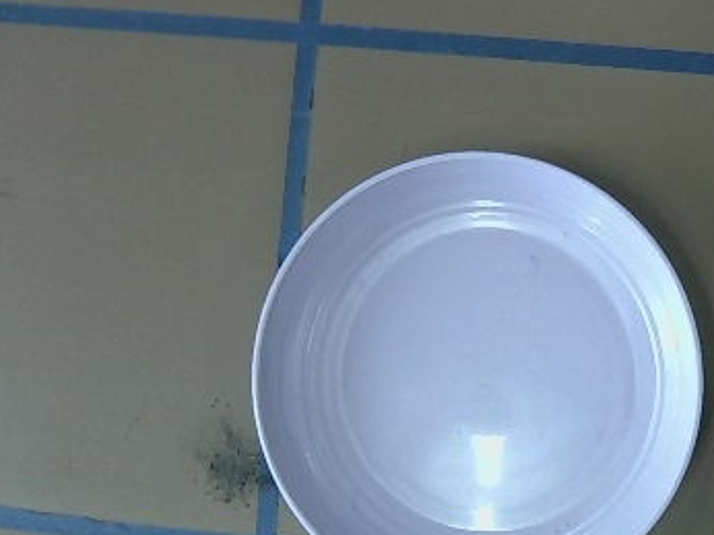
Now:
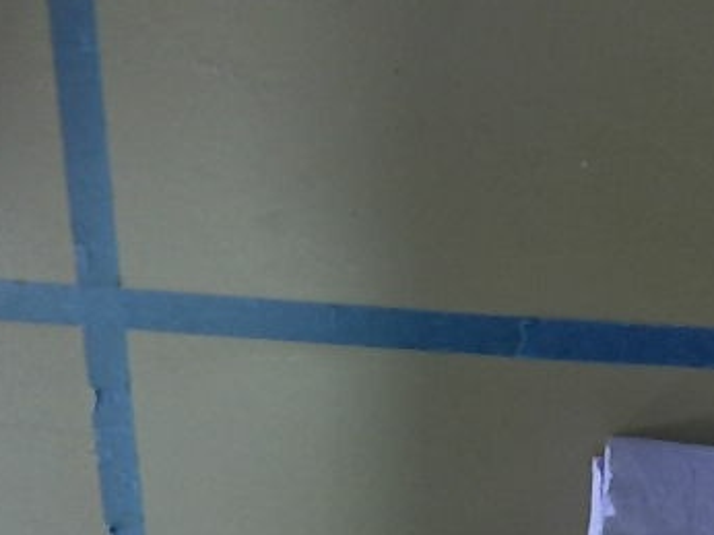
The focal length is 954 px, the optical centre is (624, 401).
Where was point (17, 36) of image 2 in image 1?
out of view
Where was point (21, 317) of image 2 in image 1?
out of view
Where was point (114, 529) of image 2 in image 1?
out of view
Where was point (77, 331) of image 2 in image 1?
out of view
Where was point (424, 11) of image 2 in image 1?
out of view
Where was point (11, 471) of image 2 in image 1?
out of view
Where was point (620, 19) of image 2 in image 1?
out of view
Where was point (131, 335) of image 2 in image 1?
out of view
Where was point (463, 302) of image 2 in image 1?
out of view
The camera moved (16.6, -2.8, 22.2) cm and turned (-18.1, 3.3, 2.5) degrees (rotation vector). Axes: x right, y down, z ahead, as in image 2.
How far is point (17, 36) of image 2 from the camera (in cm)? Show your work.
Same point in image 1: out of view, so can't triangulate
Depth by eye ≈ 20.2 cm
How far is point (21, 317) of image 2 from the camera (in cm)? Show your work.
Same point in image 1: out of view, so can't triangulate
Depth by eye ≈ 22.2 cm
